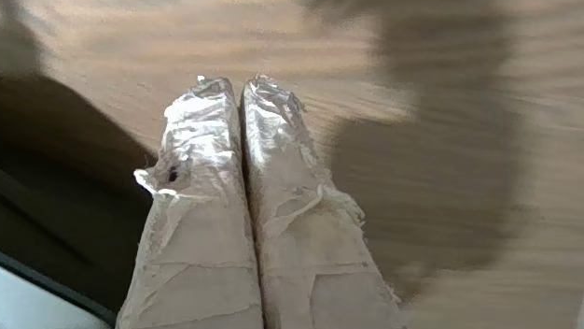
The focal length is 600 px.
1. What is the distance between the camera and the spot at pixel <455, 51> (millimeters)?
581mm
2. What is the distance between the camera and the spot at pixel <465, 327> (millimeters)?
785mm
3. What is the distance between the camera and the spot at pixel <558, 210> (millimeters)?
685mm
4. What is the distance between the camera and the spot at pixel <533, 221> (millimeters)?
692mm
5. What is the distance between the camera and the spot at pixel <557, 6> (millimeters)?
562mm
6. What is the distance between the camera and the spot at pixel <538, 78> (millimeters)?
600mm
